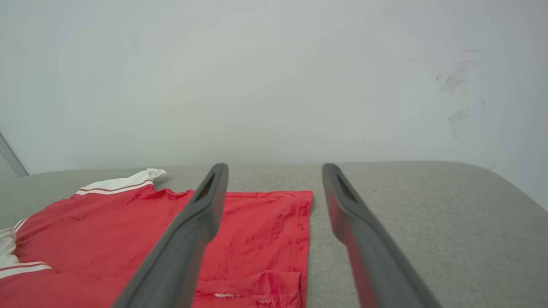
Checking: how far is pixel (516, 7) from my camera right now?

17.5 in.

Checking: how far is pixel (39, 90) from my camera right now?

26.2 in.

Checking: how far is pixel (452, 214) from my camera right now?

11.8 in.

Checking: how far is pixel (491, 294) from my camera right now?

8.1 in.

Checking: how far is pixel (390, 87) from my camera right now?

21.3 in.

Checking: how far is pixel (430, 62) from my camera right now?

19.9 in.

